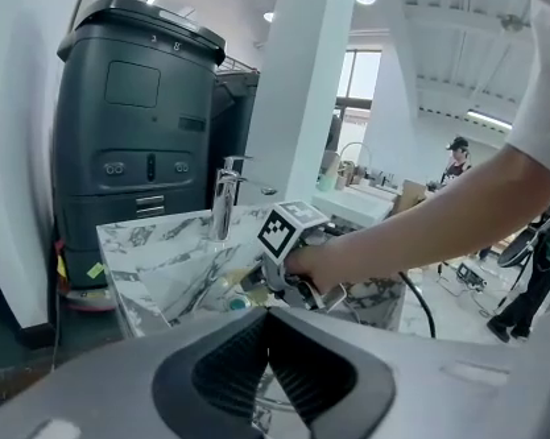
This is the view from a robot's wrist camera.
sensor-to-surface at column 243, row 150 distance: 1.00 meters.
measured depth of the surface at column 281, row 52: 0.58 meters.
camera-to-surface at column 380, row 201 distance: 1.32 meters.
lens-to-surface at column 292, row 179 distance: 0.67 meters.
greater camera distance (the surface at column 418, row 99, the surface at column 381, row 110): The surface at column 381, row 110.
